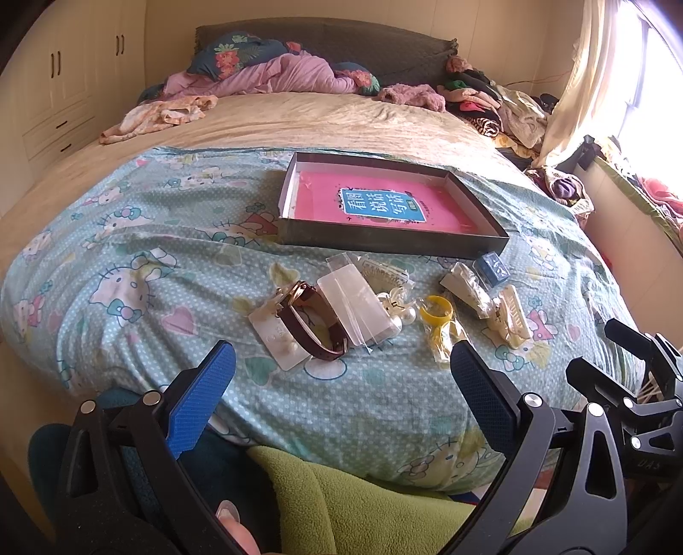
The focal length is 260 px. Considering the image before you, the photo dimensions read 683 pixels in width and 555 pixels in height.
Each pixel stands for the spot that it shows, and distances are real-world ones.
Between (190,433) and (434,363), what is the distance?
8.30 inches

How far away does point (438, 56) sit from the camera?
1.46 meters

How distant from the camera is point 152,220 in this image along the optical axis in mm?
313

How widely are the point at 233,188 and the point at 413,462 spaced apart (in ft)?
1.34

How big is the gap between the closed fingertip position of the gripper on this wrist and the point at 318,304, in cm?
11.8

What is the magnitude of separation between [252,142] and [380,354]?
55.8cm

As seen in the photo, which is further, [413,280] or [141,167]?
[141,167]

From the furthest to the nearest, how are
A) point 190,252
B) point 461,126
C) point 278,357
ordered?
point 461,126 → point 190,252 → point 278,357

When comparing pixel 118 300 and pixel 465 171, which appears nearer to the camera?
pixel 118 300

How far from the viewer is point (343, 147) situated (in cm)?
55.7

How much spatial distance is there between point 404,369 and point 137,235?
0.35m

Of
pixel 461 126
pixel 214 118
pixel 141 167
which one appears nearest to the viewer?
pixel 141 167

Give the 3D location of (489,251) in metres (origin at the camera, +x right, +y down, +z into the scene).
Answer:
(0.202, -0.029, 0.318)

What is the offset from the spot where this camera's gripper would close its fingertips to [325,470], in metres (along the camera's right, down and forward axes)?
(-0.011, 0.105, 0.017)

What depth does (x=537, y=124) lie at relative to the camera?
1220 millimetres

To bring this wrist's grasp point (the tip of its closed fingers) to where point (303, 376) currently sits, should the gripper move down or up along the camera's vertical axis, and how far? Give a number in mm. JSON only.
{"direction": "down", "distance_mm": 50}

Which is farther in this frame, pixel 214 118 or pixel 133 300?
pixel 214 118

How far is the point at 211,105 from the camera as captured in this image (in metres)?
0.90

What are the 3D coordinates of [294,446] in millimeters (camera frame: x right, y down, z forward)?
(-38, 140, 176)

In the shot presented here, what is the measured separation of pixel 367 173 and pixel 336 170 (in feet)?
0.19

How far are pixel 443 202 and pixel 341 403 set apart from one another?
1.237 feet

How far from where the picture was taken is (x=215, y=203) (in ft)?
1.15

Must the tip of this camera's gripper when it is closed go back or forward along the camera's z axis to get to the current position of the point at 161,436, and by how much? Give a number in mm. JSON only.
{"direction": "back", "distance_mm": 84}

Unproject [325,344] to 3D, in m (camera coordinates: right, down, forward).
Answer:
(-0.014, 0.064, 0.227)

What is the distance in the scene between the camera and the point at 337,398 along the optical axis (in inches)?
7.67

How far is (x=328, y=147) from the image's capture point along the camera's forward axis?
1.799 feet

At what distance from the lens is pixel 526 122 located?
4.076 ft
